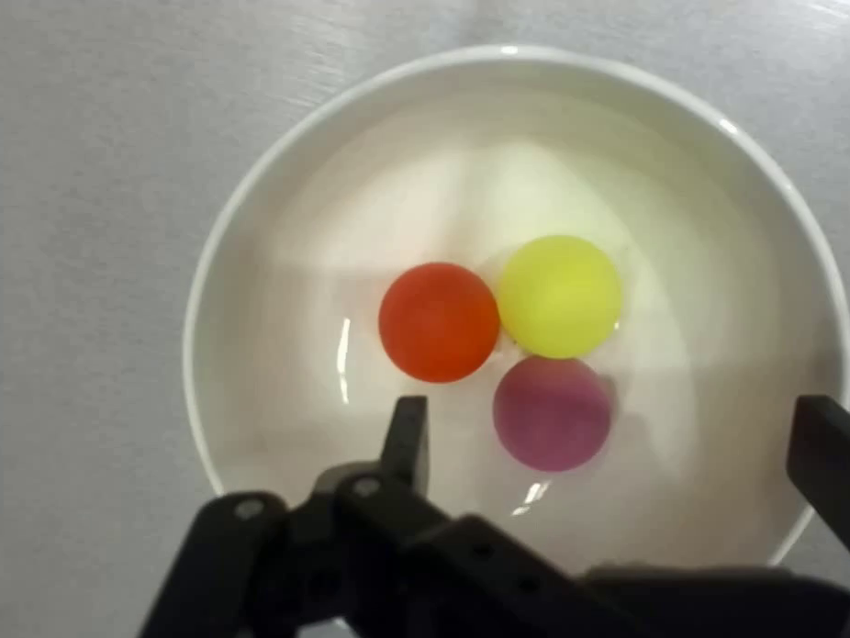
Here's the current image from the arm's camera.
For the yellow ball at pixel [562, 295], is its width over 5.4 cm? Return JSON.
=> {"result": false}
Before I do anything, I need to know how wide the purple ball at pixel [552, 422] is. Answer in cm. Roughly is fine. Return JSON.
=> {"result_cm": 4}
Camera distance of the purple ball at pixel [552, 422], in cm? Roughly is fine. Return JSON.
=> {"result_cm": 21}
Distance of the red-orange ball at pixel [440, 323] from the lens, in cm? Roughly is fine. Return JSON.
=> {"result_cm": 20}
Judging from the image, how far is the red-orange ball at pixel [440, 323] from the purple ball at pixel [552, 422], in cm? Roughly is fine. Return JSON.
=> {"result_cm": 5}
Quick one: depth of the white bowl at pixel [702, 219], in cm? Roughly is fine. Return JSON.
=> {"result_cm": 19}
